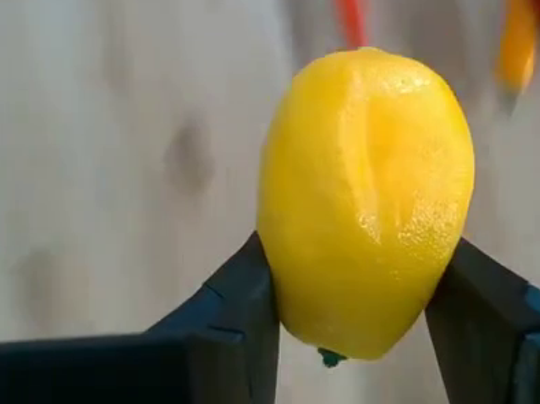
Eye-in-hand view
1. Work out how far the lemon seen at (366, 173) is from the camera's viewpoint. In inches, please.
around 3 in
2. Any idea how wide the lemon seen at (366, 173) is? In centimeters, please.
around 4 cm
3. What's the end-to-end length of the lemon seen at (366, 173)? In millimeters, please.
around 61 mm
